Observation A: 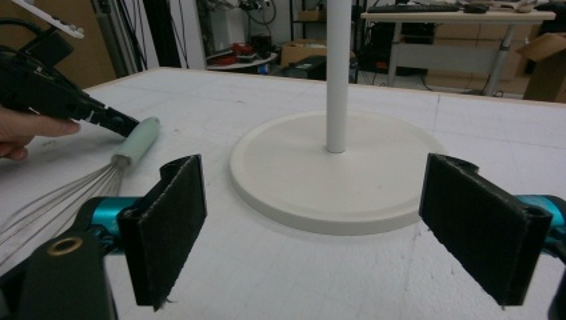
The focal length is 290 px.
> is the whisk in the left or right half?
left
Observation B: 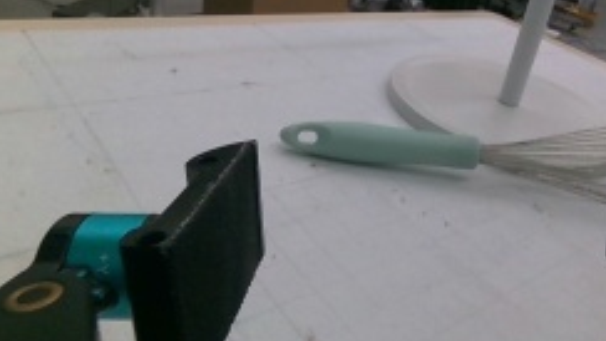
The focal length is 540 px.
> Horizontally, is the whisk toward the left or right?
right
